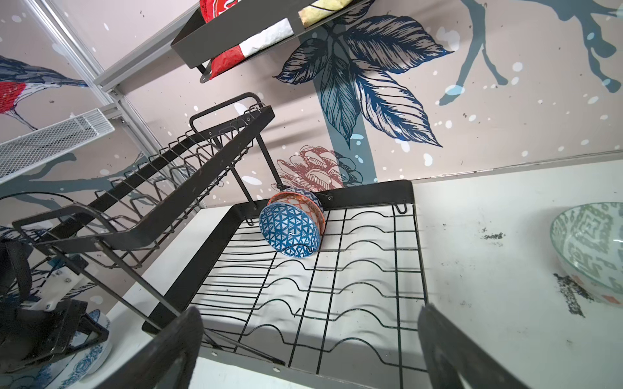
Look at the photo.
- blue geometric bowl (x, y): (x=289, y=232)
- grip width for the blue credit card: not in view
